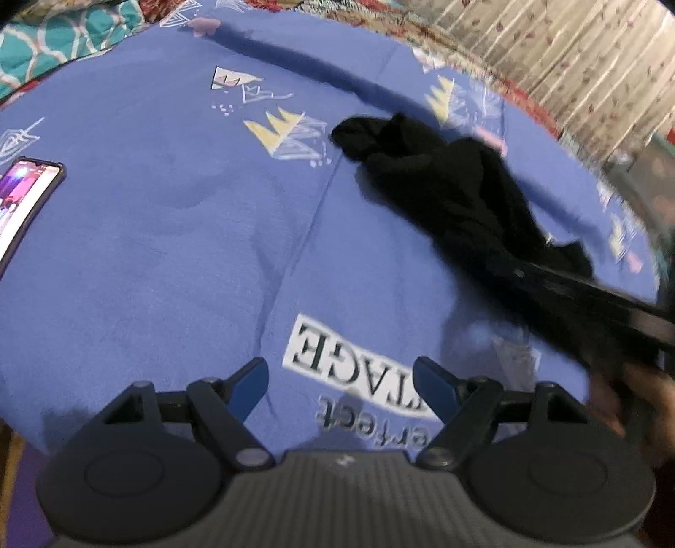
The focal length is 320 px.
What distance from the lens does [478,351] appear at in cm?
26.3

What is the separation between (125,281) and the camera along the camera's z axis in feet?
0.537

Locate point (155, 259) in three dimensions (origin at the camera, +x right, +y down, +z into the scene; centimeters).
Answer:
(-12.4, -2.2, 18.0)

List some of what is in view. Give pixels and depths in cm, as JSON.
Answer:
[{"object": "blue bedspread", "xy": [168, 252], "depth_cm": 18.5}]

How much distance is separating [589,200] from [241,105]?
73.5 centimetres

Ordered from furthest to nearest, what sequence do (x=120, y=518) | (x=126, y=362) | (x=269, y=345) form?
(x=269, y=345)
(x=126, y=362)
(x=120, y=518)

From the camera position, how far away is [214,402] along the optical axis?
0.082m

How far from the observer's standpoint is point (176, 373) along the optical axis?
0.150 meters

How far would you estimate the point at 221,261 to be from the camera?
0.199 m

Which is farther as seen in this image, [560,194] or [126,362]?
[560,194]

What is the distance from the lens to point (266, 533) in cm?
3.9

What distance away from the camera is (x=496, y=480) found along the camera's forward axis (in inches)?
1.94

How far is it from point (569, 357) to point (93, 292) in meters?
0.474

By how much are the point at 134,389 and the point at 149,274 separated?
0.375ft

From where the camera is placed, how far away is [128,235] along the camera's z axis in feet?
0.588

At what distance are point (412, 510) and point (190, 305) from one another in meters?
0.169

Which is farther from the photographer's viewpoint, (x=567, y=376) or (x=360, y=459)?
(x=567, y=376)

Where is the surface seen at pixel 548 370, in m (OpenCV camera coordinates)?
(0.223, 0.084, 0.288)
